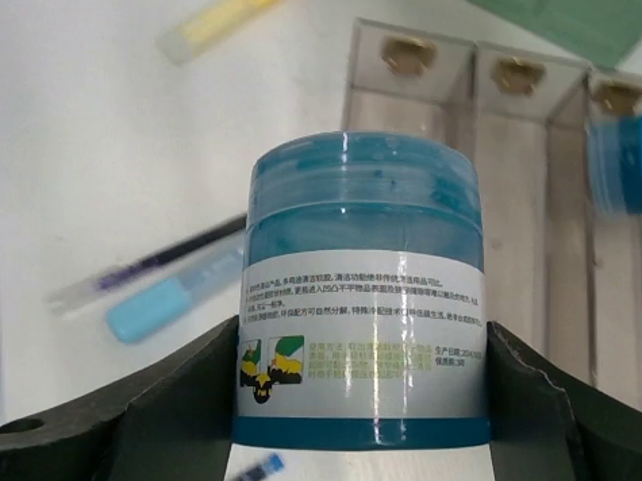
(1) Find which of the blue pen located at (135, 318) and the blue-lidded jar located at (364, 308) lies farther from the camera. Answer in a sentence.
Solution: Depth comparison of the blue pen located at (135, 318) and the blue-lidded jar located at (364, 308): the farther is the blue pen.
(2) More than 4 in wide: is that true of the blue-lidded jar located at (364, 308)? (yes/no)
Solution: no
(3) How distant is the yellow highlighter located at (189, 38) from the blue pen located at (135, 318)? Report lengths in inches. Answer in a sentence.
Solution: The vector from the blue pen located at (135, 318) to the yellow highlighter located at (189, 38) has a length of 8.0 in.
